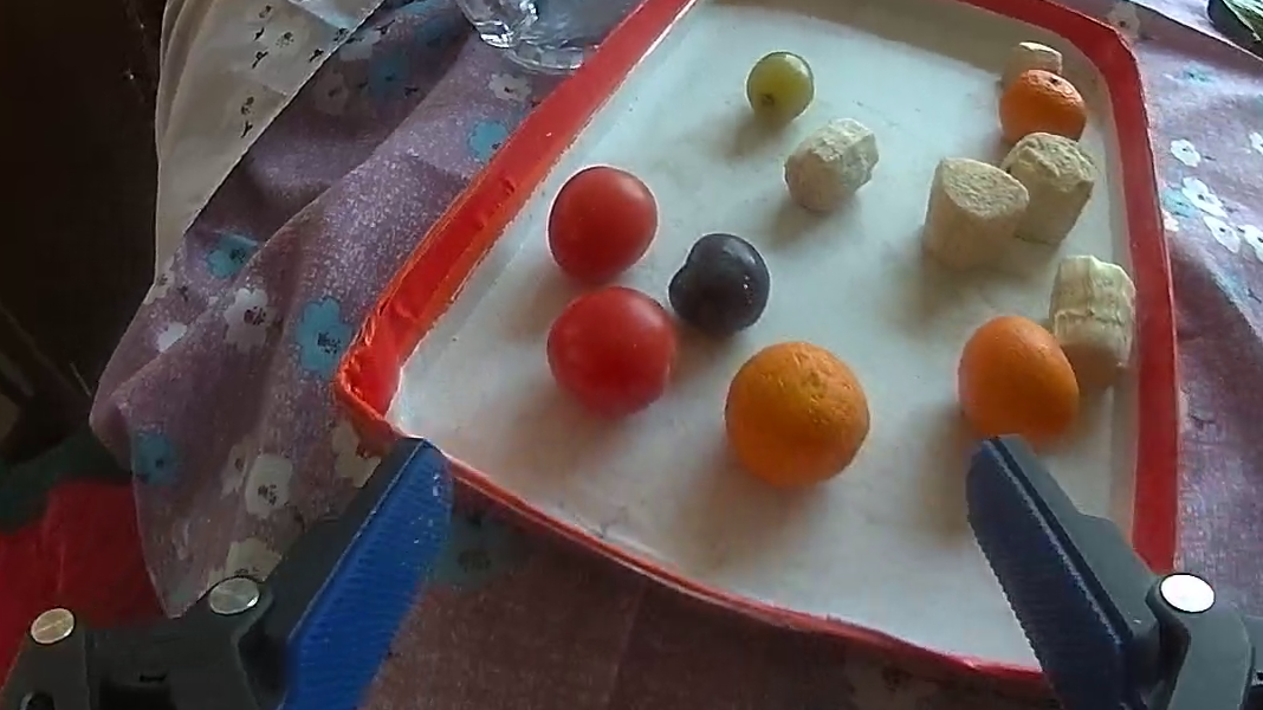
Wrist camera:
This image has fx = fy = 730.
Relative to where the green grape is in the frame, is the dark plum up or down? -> down
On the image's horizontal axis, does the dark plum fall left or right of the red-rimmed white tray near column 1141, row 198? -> left
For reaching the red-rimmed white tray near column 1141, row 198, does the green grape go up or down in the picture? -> down
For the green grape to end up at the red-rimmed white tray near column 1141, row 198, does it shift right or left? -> right
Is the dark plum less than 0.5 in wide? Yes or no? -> No
